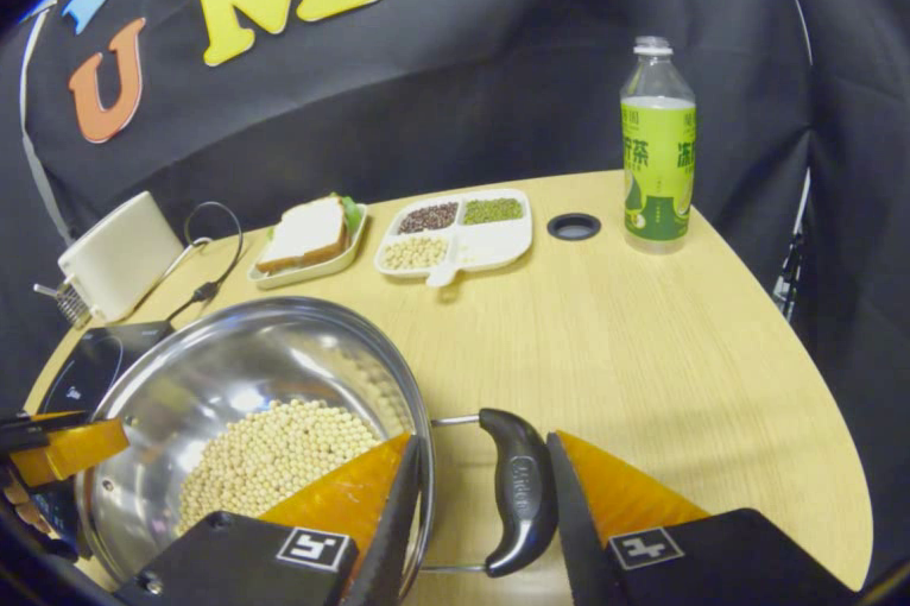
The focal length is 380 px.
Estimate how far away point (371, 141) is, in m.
0.582
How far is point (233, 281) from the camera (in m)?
0.453
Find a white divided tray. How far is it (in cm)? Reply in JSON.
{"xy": [493, 244], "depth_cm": 36.0}
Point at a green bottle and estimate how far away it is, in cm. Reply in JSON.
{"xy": [657, 95], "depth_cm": 23.2}
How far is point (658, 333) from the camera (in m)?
0.246
